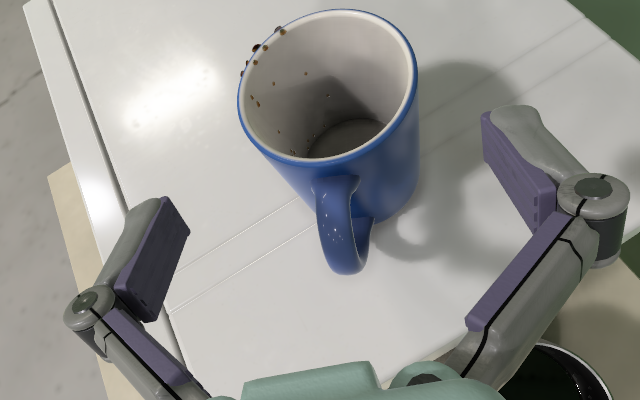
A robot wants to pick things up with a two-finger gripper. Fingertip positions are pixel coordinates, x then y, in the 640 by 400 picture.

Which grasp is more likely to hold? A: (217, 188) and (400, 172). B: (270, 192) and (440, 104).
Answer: B

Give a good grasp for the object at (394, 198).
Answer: [[271, 189], [431, 87]]

